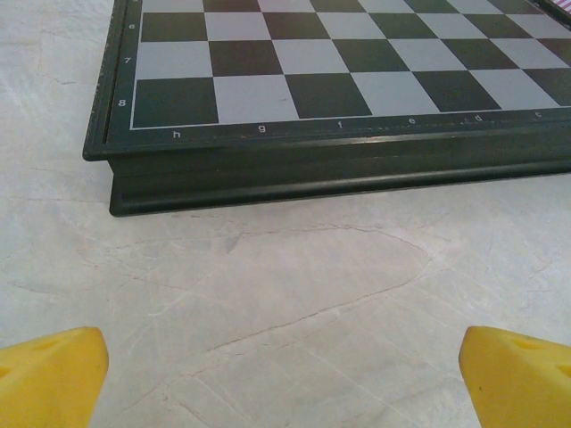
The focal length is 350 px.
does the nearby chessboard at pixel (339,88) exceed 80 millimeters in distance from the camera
Yes
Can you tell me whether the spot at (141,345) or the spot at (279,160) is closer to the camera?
spot at (141,345)
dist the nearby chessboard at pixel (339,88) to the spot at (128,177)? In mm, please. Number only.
121
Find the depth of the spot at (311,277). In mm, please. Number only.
168
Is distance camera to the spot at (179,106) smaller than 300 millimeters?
Yes
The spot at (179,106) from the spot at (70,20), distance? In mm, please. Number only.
217
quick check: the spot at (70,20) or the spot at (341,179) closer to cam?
spot at (341,179)
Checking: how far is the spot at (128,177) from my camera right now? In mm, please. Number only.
167
